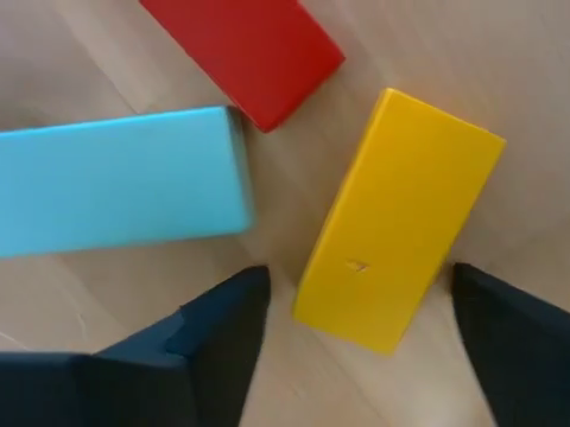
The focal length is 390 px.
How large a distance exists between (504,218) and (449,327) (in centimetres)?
3.7

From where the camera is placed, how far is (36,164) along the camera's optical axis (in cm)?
10.1

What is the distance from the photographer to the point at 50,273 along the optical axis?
0.123m

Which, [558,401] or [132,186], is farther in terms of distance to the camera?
[132,186]

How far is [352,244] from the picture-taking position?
0.311 feet

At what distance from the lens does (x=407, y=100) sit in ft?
0.278

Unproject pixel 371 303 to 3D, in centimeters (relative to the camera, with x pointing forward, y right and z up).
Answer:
(9.8, 2.3, -2.3)

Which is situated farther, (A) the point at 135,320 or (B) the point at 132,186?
(A) the point at 135,320

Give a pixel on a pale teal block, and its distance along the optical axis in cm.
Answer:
(80, 184), 10.0 cm

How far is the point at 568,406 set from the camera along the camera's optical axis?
5.7cm

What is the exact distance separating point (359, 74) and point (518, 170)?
2.00 inches

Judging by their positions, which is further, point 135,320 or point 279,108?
point 135,320

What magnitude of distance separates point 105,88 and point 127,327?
7.2cm

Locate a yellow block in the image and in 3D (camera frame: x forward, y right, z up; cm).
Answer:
(400, 220), at (9.2, 2.8, -0.2)

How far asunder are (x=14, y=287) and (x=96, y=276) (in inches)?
1.05

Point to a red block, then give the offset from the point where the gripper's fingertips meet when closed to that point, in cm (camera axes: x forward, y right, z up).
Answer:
(246,48), offset (-2.0, -2.9, 5.7)

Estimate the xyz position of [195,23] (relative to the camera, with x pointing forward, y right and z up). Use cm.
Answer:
(8.9, -2.0, 4.3)

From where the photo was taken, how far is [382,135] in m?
0.088

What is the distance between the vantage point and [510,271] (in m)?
0.106

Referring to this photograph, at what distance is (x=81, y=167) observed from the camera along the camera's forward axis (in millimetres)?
99
